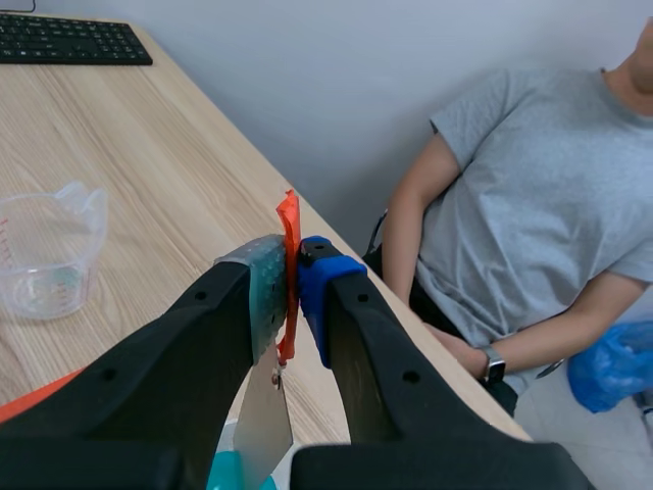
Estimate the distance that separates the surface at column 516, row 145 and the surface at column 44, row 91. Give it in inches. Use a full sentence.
The surface at column 44, row 91 lies at a distance from the surface at column 516, row 145 of about 30.3 inches.
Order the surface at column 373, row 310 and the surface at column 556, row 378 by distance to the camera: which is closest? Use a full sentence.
Weighing the surface at column 373, row 310 against the surface at column 556, row 378 for camera distance, the nearer is the surface at column 373, row 310.
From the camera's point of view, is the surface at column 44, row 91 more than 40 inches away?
Nope.
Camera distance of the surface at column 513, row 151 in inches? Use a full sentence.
Seen from the camera, the surface at column 513, row 151 lies at a depth of 28.8 inches.
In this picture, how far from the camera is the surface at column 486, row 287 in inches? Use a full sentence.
In camera coordinates, the surface at column 486, row 287 has a depth of 28.6 inches.
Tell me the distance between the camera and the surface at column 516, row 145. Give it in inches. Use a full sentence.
The depth of the surface at column 516, row 145 is 28.7 inches.
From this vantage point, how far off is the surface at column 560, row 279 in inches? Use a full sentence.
Seen from the camera, the surface at column 560, row 279 lies at a depth of 29.2 inches.
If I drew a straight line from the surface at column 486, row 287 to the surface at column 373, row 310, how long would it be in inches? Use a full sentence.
A straight line from the surface at column 486, row 287 to the surface at column 373, row 310 would be 27.5 inches long.
